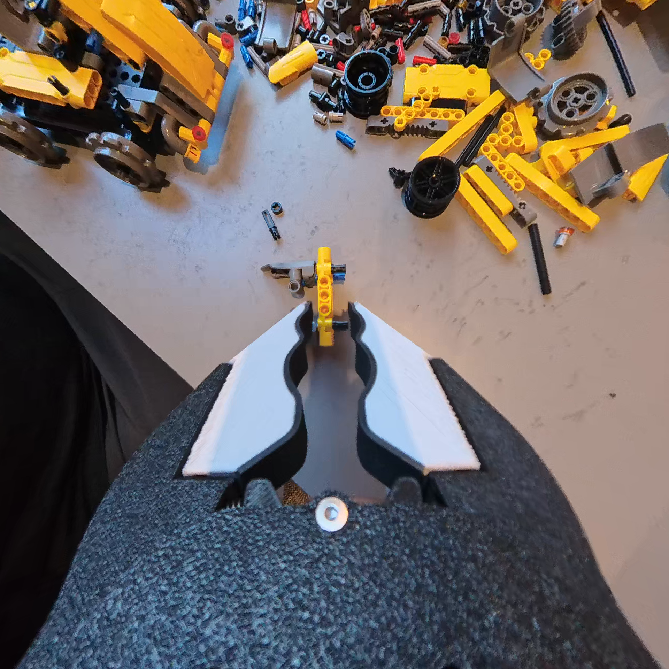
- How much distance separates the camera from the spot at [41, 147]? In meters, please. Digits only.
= 0.190
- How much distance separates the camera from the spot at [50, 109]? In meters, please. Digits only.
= 0.191
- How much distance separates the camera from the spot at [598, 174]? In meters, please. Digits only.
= 0.179
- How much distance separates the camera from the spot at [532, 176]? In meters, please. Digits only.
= 0.181
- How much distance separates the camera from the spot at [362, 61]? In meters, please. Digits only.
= 0.186
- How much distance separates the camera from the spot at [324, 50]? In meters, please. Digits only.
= 0.202
